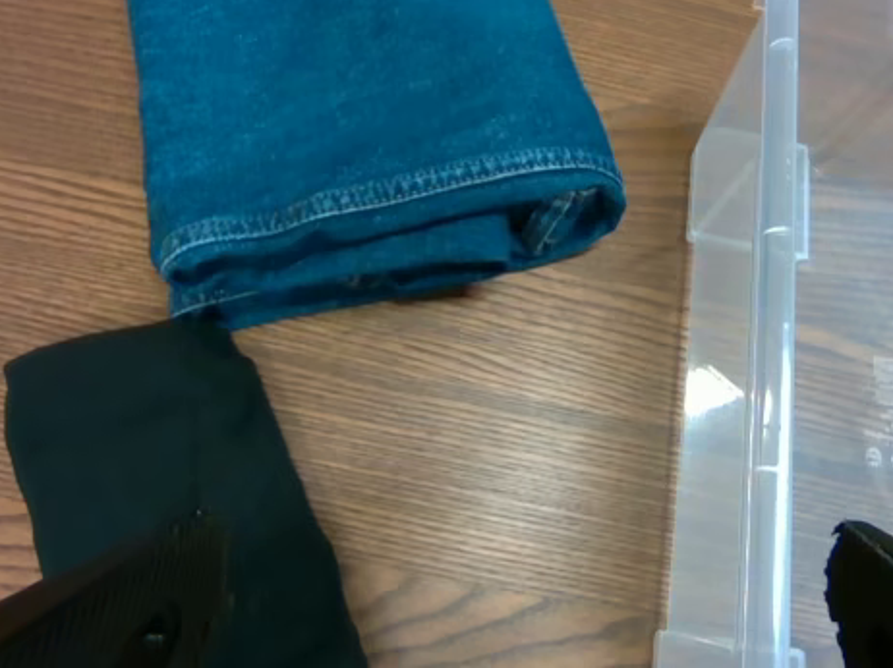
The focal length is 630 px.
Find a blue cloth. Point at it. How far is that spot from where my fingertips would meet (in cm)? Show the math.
Where the fingertips would meet: pixel (518, 544), depth ~ 9.5 cm
Blue cloth: pixel (377, 163), depth ~ 26.9 cm
Forward = object depth - fingertip depth = 26.9 - 9.5 = 17.4 cm
Right of the fingertips ~ -6.2 cm
Down from the fingertips ~ -10.2 cm
Total distance = sqrt(forward**2 + right**2 + down**2) = sqrt(17.4**2 + (-6.2)**2 + (-10.2)**2) = 21.1 cm
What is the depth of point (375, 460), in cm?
29.9
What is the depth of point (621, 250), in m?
0.35
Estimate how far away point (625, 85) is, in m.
0.38
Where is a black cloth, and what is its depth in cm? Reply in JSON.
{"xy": [145, 445], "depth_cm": 25.7}
